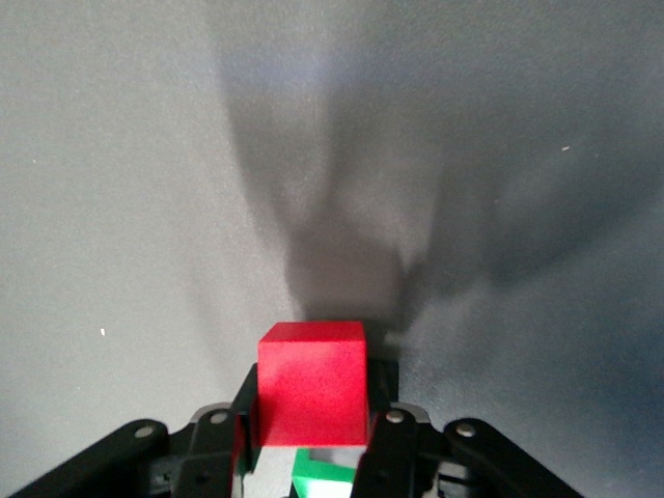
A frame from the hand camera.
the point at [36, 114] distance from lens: 136 millimeters
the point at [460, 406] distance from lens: 190 millimeters
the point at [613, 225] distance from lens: 130 millimeters
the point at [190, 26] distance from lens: 114 millimeters
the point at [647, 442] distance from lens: 187 millimeters
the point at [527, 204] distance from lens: 130 millimeters
